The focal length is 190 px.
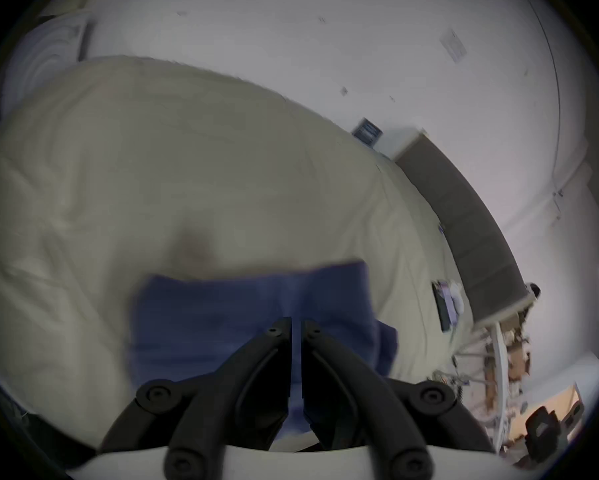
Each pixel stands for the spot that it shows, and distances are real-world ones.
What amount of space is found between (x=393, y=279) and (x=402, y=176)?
2.467ft

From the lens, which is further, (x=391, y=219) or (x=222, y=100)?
(x=391, y=219)

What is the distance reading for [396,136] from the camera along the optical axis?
3.608 feet

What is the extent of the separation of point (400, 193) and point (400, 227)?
24.5 cm

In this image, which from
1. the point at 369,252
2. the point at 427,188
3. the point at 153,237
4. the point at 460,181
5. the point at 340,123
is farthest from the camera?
the point at 340,123

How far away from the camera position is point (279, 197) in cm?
27.6

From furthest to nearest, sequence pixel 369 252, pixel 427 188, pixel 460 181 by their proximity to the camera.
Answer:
pixel 427 188 > pixel 460 181 > pixel 369 252

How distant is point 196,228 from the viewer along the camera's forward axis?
18.2 cm

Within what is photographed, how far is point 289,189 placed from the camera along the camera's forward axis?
0.299 m

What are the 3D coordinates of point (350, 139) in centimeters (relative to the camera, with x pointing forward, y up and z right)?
(73.0, 44.0, 22.5)

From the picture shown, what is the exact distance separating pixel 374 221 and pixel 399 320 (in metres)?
0.224

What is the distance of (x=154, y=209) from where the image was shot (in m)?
0.161

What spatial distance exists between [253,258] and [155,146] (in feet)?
0.703

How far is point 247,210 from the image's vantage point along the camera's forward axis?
0.232 metres

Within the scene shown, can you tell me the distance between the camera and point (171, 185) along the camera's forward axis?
0.607 ft

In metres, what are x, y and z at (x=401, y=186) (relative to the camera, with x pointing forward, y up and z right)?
(0.731, 0.233, 0.447)

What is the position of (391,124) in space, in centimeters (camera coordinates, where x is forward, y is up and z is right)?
(102.0, 77.6, 62.4)

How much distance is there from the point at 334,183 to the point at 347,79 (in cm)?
85.1

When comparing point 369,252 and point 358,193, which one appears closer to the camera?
point 369,252

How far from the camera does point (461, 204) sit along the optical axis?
674mm

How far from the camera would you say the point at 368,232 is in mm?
371

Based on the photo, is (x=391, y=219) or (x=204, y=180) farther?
(x=391, y=219)

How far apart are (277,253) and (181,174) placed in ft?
0.525
